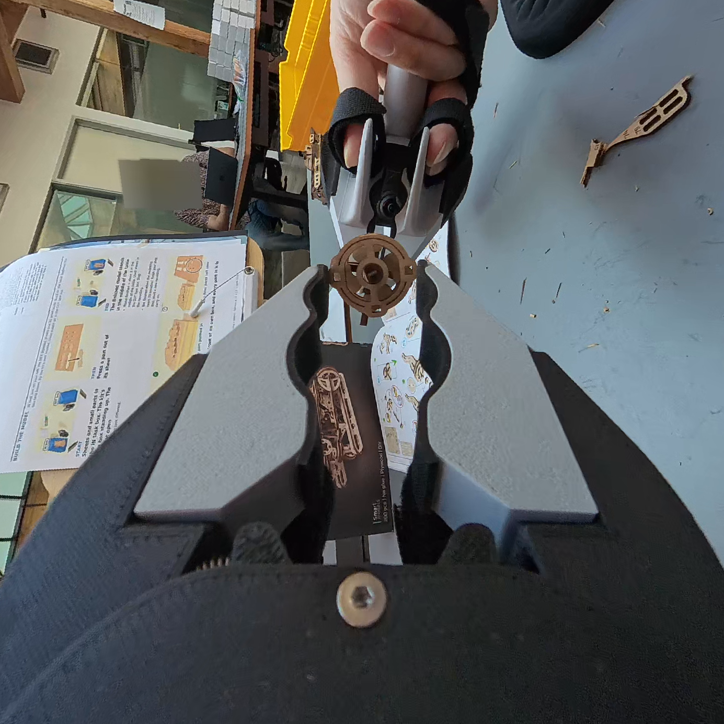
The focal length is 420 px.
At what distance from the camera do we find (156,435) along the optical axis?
3.12 inches

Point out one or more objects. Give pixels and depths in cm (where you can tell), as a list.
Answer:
- blue-grey table [688,347]: 18.8 cm
- wooden wheel assembly [372,275]: 15.2 cm
- blue table [688,402]: 19.0 cm
- windows [156,87]

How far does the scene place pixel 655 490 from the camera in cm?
6.8

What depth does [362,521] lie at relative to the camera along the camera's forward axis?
439mm

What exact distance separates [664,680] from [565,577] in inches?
0.51

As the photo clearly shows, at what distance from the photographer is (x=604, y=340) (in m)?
0.227

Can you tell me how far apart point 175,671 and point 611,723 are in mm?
44

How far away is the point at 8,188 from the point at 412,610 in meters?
5.602

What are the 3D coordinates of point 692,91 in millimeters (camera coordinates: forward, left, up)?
(179, -158, 130)

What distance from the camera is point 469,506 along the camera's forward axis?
0.070 metres

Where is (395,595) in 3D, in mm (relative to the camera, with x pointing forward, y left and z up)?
(55, -4, -27)

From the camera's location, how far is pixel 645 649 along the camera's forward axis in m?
0.050

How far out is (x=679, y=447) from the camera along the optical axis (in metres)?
0.195

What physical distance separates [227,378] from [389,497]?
394mm

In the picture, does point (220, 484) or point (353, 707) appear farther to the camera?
point (220, 484)

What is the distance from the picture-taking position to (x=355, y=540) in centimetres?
54.6

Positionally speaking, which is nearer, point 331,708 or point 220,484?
point 331,708
